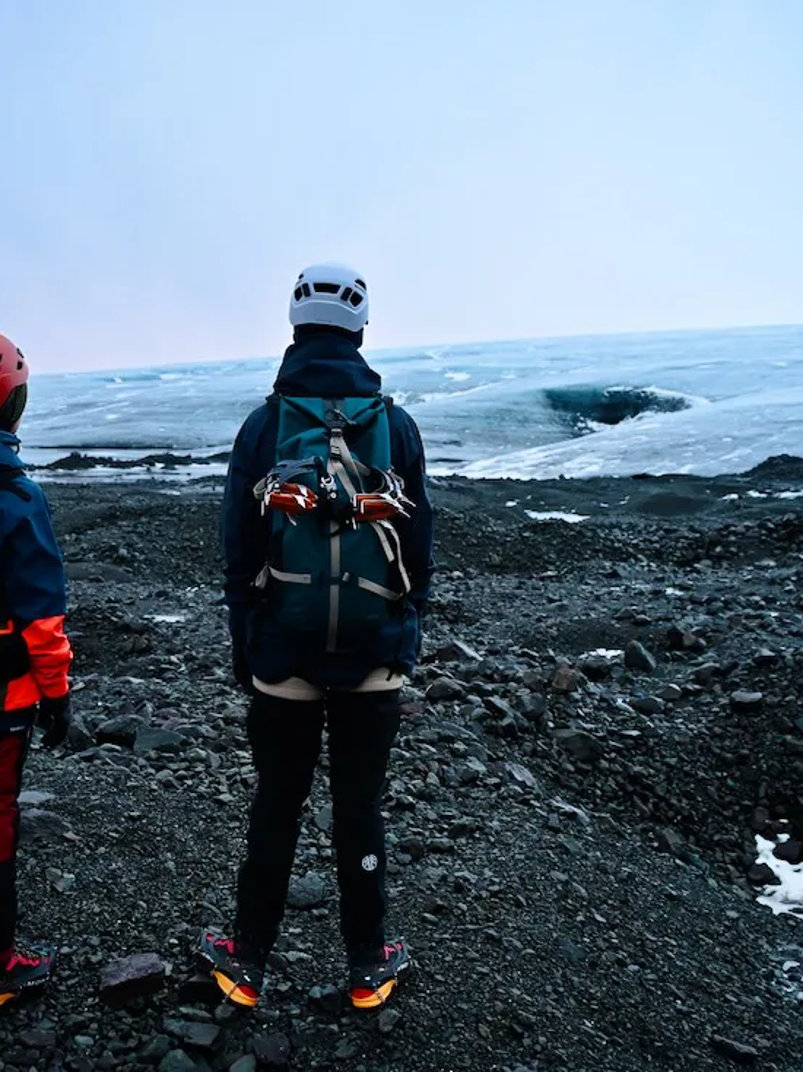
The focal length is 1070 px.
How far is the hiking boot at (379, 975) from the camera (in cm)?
291.6
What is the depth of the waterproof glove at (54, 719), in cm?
275.3
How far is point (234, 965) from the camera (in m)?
2.861
